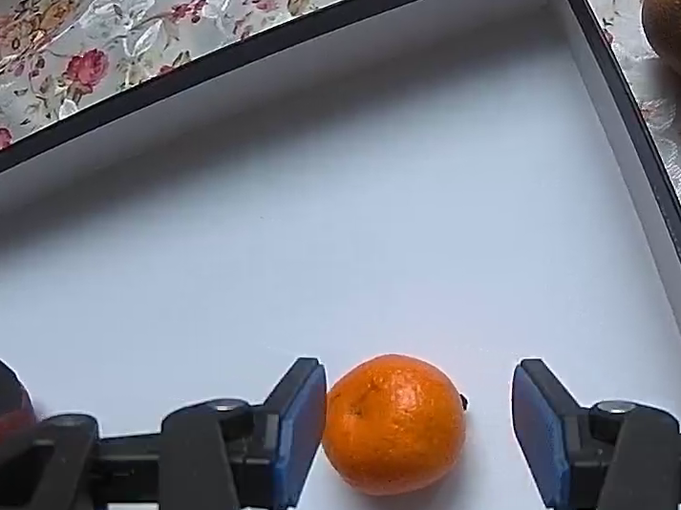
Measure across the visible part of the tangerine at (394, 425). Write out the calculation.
Physical span ≈ 4.1 cm
Edge pixels: (394, 354), (394, 496)
Span in the image = 496 − 354 = 142 px
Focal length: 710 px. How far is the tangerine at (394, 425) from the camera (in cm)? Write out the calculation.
Distance = focal length × physical span ÷ span in the image = 710 × 4.1 ÷ 142 = 20.5 cm
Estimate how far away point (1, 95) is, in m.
0.302
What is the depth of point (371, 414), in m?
0.192
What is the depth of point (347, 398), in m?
0.197
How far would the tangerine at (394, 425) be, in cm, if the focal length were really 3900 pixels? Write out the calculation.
Distance = focal length × physical span ÷ span in the image = 3900 × 4.1 ÷ 142 = 112.6 cm
